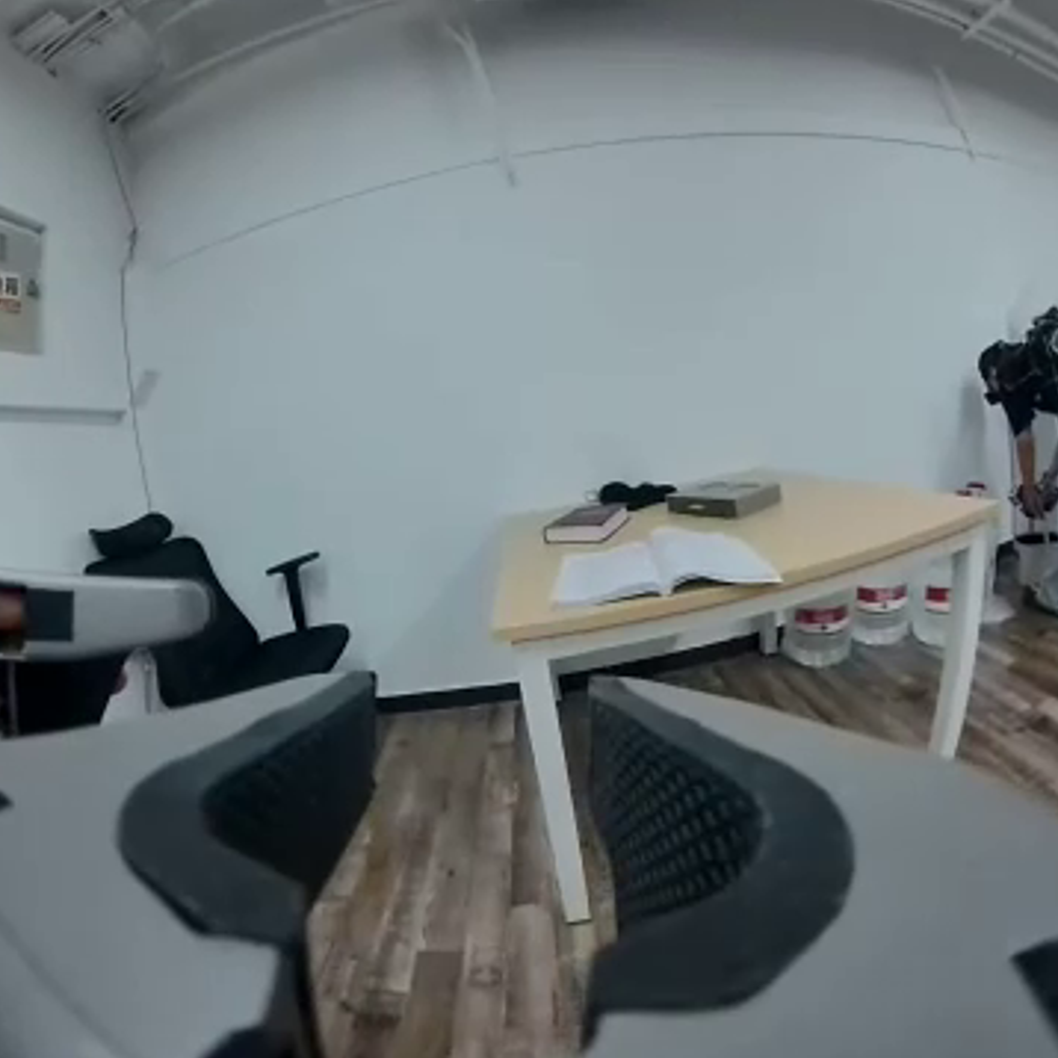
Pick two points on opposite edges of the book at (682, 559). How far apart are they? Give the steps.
Physical size ≈ 34.8 cm
Edges: (559, 573), (753, 551)
Size in the image = √((753 − 559)² + (573 − 551)²) = 195 px
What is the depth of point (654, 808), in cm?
6.5
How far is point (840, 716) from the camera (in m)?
1.089
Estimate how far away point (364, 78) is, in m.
1.543
